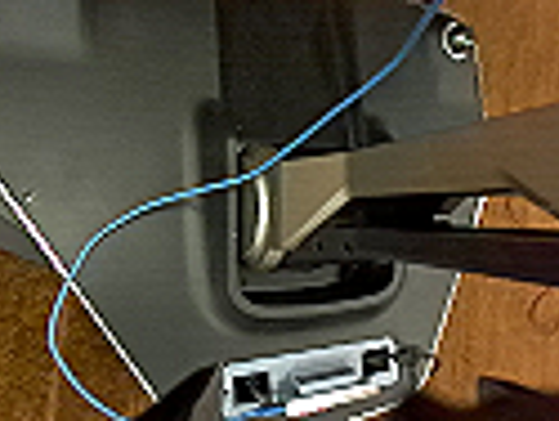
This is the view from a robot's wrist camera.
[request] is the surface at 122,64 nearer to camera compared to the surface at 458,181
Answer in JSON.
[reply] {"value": false}
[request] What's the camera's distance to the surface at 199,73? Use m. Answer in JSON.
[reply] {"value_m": 0.431}
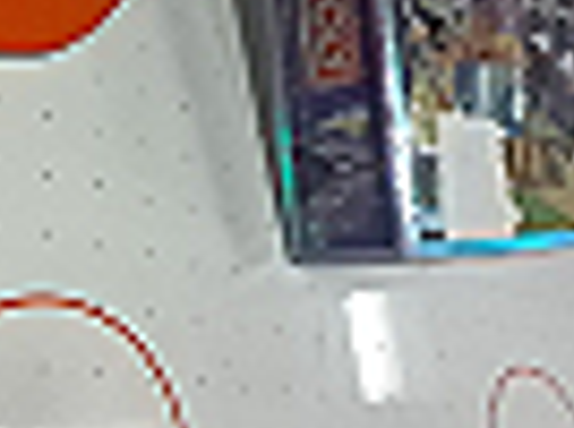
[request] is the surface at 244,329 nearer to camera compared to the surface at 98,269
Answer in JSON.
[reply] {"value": false}
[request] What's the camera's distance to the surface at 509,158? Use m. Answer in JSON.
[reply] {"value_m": 0.404}
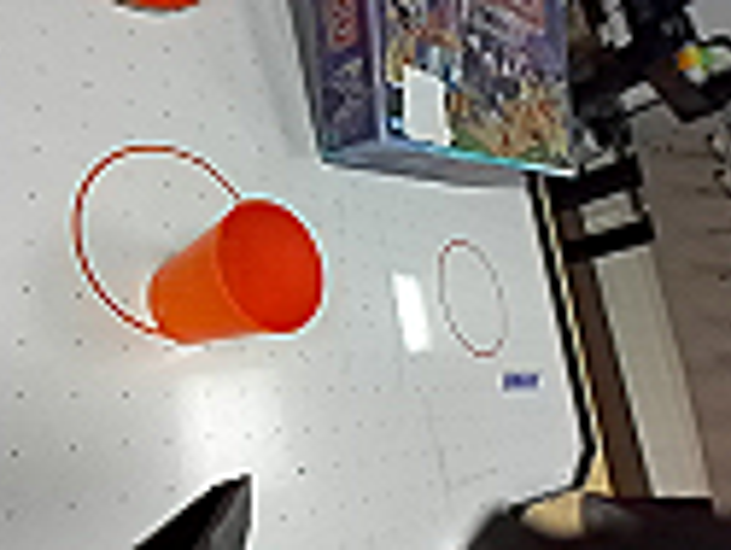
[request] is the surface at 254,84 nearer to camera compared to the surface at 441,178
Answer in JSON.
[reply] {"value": true}
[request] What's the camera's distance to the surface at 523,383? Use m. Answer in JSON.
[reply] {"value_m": 0.570}
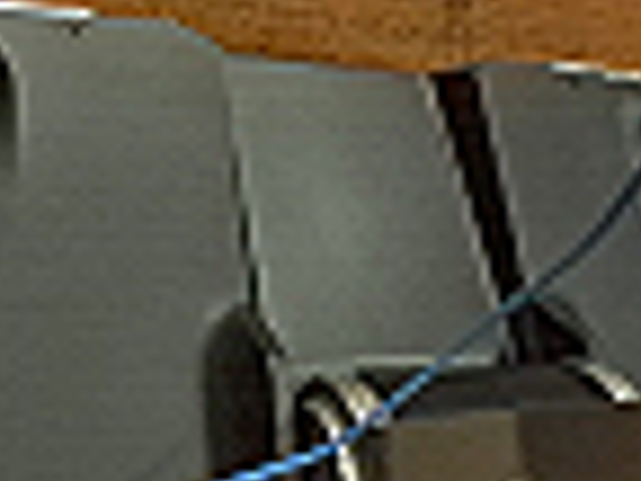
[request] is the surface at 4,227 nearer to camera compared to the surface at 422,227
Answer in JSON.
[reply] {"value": true}
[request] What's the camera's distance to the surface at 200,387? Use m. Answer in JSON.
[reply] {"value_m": 0.435}
